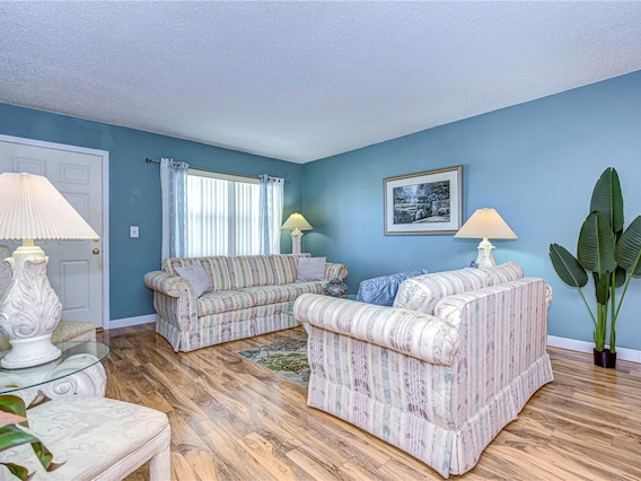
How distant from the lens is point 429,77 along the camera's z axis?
268cm

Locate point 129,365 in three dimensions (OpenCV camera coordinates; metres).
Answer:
(-1.61, 1.04, 2.69)

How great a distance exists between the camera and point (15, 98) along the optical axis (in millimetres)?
3038

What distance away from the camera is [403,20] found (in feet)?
6.44

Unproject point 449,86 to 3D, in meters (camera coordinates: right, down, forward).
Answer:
(1.13, -1.35, 2.86)

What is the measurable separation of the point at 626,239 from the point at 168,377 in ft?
12.0

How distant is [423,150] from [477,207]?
0.99m

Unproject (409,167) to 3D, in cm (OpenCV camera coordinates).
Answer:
(114, -94, 422)

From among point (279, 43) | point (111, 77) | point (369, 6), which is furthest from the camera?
point (111, 77)

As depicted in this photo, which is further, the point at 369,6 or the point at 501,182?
the point at 501,182

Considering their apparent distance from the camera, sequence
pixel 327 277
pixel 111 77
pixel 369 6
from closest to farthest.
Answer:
pixel 369 6 → pixel 111 77 → pixel 327 277

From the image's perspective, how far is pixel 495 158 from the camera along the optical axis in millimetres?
3481

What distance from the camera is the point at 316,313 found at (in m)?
1.83

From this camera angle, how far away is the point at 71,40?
2.11 meters

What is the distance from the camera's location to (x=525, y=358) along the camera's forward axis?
2.08 metres

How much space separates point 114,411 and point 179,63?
234 centimetres

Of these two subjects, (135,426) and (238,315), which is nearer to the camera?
(135,426)

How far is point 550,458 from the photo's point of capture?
157 cm

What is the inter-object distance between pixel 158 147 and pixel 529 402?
4542mm

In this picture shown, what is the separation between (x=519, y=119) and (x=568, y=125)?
0.43 metres

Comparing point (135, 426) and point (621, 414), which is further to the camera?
point (621, 414)

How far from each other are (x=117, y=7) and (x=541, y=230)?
3.77 m

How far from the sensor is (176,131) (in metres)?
4.00
